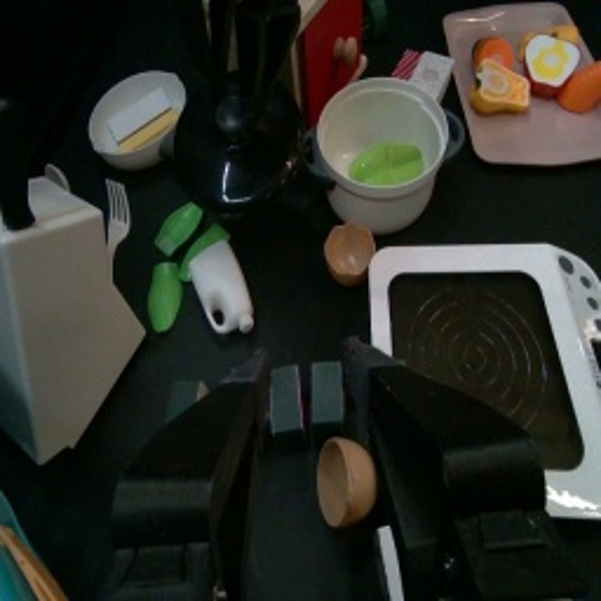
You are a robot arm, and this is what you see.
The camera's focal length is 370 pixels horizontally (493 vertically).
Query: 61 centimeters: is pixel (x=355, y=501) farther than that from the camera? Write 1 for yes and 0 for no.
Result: 0
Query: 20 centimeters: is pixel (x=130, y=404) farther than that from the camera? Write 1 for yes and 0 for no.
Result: 1
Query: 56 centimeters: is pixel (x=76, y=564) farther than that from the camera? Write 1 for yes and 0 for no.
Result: 0
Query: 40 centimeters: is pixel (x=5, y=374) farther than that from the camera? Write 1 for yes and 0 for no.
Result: 0
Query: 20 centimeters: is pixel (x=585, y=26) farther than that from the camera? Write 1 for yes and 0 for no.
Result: 1
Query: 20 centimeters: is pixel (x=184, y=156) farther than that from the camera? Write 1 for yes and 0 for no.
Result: 1
